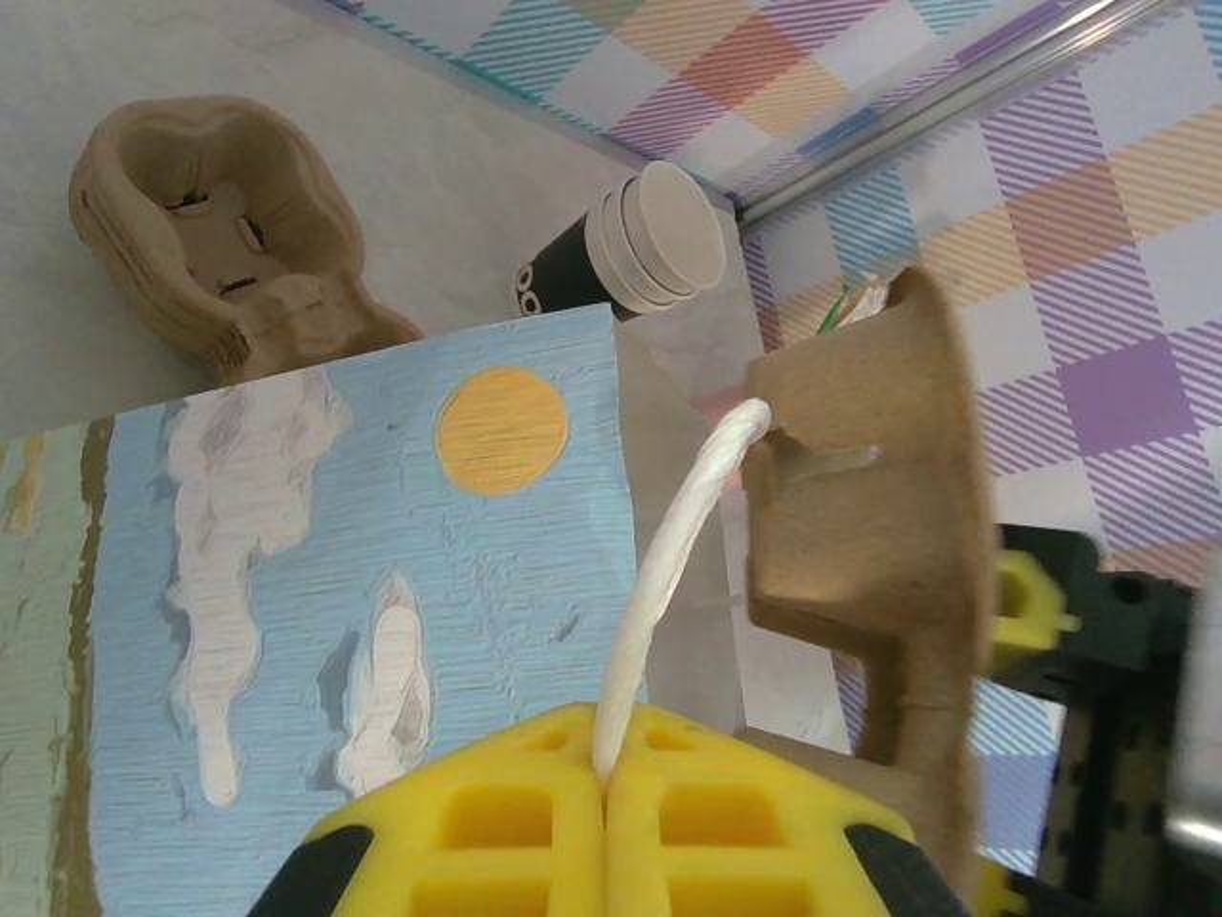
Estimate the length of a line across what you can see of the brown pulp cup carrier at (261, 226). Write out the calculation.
True size ~ 11.1 cm
Endpoints: (129, 305), (335, 184)
Size in the image = sqrt((335 - 129)**2 + (305 - 184)**2) = 239 px
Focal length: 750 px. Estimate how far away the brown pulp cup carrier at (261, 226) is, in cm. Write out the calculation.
Depth = focal length * true size / size in the image = 750 * 11.1 / 239 = 34.8 cm
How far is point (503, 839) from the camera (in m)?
0.072
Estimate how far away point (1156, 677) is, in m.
0.158
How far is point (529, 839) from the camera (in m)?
0.071
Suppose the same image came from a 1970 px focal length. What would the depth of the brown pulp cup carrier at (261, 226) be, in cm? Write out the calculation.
Depth = focal length * true size / size in the image = 1970 * 11.1 / 239 = 91.5 cm
